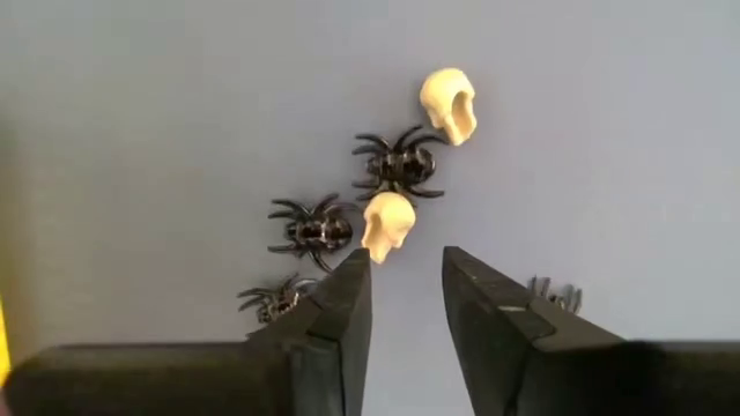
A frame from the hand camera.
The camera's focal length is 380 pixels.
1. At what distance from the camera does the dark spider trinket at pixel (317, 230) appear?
0.128 metres
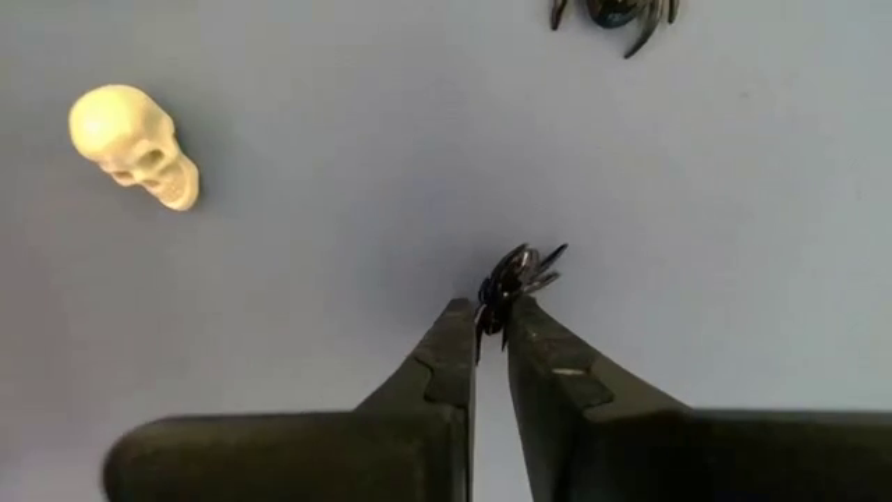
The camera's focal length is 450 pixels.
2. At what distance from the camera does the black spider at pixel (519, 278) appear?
0.104 metres
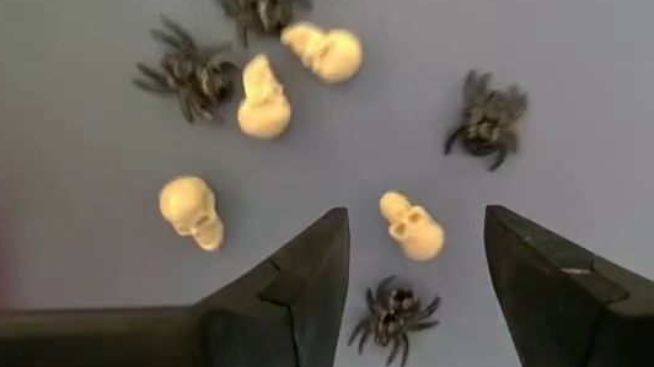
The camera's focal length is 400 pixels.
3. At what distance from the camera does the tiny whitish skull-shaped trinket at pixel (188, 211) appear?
0.123 metres
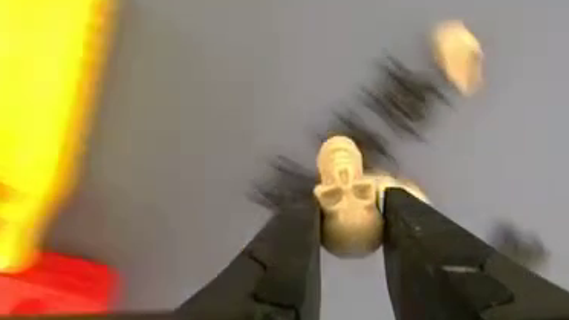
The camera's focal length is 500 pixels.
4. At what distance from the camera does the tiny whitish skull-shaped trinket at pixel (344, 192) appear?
0.100 metres
